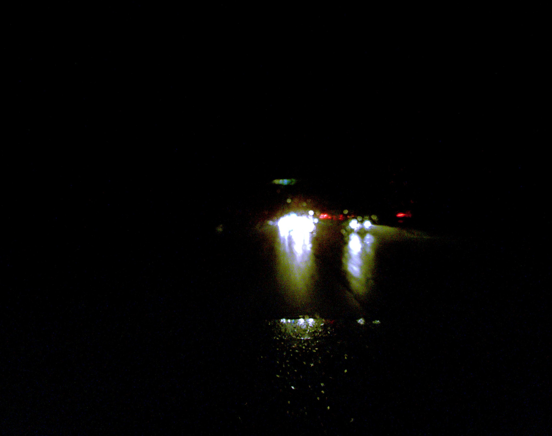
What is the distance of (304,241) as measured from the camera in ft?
43.1

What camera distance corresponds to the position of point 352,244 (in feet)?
36.8

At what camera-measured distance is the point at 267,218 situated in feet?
190

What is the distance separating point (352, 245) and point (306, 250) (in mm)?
3088

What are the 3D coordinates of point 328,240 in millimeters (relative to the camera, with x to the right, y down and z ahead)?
(3579, 1414, 13483)

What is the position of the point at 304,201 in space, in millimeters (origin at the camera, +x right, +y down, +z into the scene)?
(397, -267, 2853)

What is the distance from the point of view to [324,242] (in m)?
12.3

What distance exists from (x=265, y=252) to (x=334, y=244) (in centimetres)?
437

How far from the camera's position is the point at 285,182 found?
20.5 meters

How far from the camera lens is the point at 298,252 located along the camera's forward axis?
30.7ft

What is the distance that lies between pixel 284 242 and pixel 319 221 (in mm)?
46092

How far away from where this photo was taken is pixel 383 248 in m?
9.55

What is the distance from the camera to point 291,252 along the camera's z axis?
941 centimetres

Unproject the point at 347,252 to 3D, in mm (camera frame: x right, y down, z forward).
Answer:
(3225, 1463, 8866)

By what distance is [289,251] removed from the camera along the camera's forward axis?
961 centimetres

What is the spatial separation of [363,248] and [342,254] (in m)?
1.79
